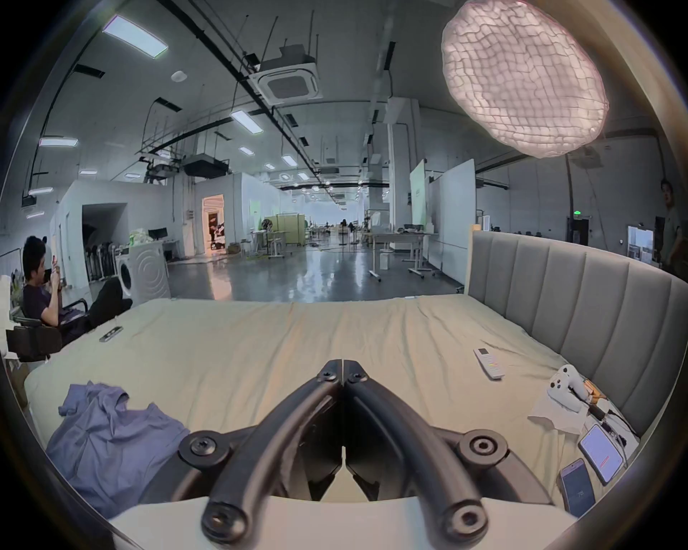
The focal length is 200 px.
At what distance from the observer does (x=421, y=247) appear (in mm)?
3509

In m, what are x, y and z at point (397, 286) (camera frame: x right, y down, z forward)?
(0.758, 0.157, 2.847)

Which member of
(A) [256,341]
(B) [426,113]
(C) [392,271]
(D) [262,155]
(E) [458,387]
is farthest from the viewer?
(D) [262,155]

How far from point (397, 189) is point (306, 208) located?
3.274 metres

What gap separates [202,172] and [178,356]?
24.420 feet

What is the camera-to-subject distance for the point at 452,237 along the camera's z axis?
9.464ft

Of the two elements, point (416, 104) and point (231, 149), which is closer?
point (416, 104)

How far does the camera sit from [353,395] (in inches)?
3.08

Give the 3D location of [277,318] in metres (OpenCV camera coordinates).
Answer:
(-0.276, 0.178, 0.808)

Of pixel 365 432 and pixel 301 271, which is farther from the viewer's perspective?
pixel 301 271

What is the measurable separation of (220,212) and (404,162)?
6324mm

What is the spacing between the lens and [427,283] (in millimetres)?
2926

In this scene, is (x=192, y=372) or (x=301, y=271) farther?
(x=301, y=271)

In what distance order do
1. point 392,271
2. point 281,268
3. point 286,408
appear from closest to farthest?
point 286,408 → point 392,271 → point 281,268

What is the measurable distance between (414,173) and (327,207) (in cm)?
367.2

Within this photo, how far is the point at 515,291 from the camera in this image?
61.5cm

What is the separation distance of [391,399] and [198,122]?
693.4 centimetres

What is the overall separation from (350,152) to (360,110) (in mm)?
1987

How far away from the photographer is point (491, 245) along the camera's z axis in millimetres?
763

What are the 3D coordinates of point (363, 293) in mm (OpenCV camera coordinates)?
(249, 229, 2607)

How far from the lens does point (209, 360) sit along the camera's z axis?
1.596 feet

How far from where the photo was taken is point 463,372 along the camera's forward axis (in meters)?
0.440

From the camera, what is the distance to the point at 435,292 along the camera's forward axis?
252.2cm
